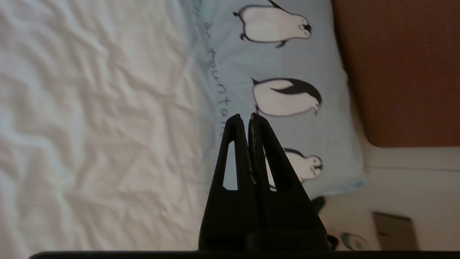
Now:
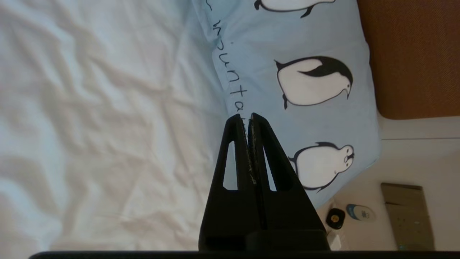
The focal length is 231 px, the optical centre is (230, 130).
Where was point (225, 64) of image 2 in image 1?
[216, 79]
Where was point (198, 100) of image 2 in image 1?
[195, 107]
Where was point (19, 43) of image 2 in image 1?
[72, 51]
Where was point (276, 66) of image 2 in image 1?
[253, 83]
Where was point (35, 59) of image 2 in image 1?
[80, 62]
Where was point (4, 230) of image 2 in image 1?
[38, 173]
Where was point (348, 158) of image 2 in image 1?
[316, 168]
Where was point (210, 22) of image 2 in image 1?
[208, 47]
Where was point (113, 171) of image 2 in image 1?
[118, 149]
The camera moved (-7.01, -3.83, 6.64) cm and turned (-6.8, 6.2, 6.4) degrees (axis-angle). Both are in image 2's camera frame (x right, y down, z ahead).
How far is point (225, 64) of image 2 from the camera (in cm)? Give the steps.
Match in image 1: (216, 79)
Lens distortion: small
Without the rotation = (216, 79) rotated by (6.8, -6.2, -6.4) degrees = (182, 52)
Shift in x = 182 − 225 = -43 px
Pixels from centre = 182 − 230 = -48 px
Depth = (focal length × move right − pixels from centre × move ahead) ÷ shift = (231 × (-7.01) − (-48) × 6.64) ÷ (-43) = (-1619.31 − (-318.72)) ÷ (-43) = -1300.59 ÷ (-43) = 30.2 cm
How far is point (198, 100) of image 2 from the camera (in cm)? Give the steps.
Match in image 1: (195, 107)
Lens distortion: small
Without the rotation = (195, 107) rotated by (6.8, -6.2, -6.4) degrees = (164, 84)
Shift in x = 164 − 198 = -34 px
Pixels from centre = 164 − 230 = -66 px
Depth = (focal length × move right − pixels from centre × move ahead) ÷ shift = (231 × (-7.01) − (-66) × 6.64) ÷ (-34) = (-1619.31 − (-438.24)) ÷ (-34) = -1181.07 ÷ (-34) = 34.7 cm
